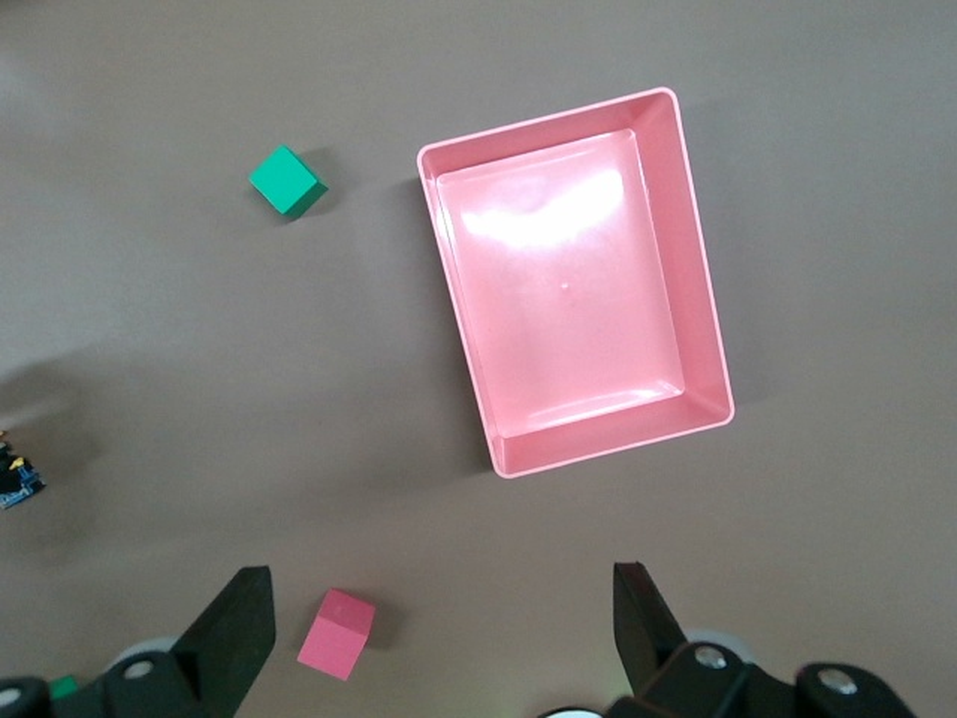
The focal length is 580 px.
will need to grip the bin, how wide is it -> roughly 26.2 centimeters
What's the pink cube at (337, 633)'s width? -> Approximately 6.2 centimeters.
Straight-line distance, the green cube at (283, 181) to the bin at (545, 126)? -> Roughly 25.9 centimeters.
